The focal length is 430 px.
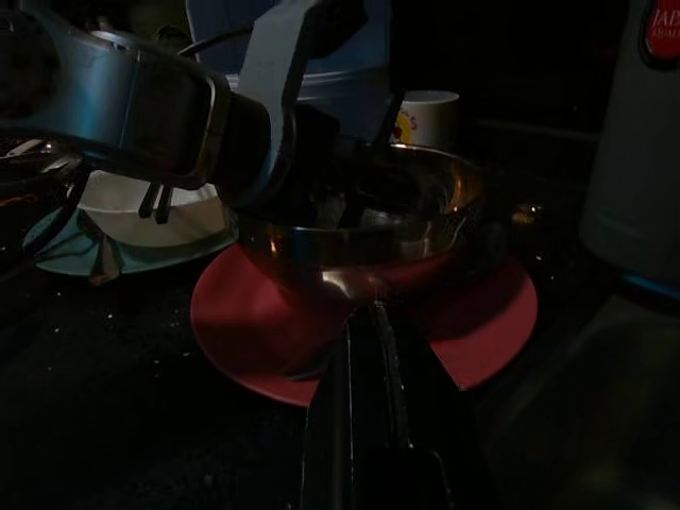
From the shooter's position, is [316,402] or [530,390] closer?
[316,402]

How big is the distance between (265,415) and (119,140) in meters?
0.143

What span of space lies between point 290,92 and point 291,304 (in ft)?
0.447

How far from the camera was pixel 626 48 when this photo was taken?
266 mm

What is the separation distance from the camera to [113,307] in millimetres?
298

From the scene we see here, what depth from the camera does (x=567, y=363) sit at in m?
0.270

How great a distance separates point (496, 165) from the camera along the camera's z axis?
0.497 m

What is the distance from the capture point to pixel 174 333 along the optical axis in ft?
0.888

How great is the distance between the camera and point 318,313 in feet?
0.871

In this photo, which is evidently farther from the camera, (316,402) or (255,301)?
(255,301)

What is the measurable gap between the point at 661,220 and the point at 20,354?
41.5 cm

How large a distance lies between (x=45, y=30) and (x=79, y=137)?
0.120 feet

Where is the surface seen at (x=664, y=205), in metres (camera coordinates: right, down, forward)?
(0.207, -0.027, 0.270)

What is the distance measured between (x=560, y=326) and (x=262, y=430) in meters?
0.204

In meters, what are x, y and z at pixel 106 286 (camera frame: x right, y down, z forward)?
(-0.178, 0.029, 0.320)

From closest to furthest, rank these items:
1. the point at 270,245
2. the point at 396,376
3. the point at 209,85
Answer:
1. the point at 396,376
2. the point at 209,85
3. the point at 270,245

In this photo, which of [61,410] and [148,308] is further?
[148,308]

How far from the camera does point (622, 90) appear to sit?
275 mm

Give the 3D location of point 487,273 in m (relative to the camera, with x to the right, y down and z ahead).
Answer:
(0.096, 0.016, 0.278)

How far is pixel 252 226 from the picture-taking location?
0.215m

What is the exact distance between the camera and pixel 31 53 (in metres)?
0.146

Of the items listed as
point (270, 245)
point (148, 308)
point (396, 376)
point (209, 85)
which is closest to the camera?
point (396, 376)
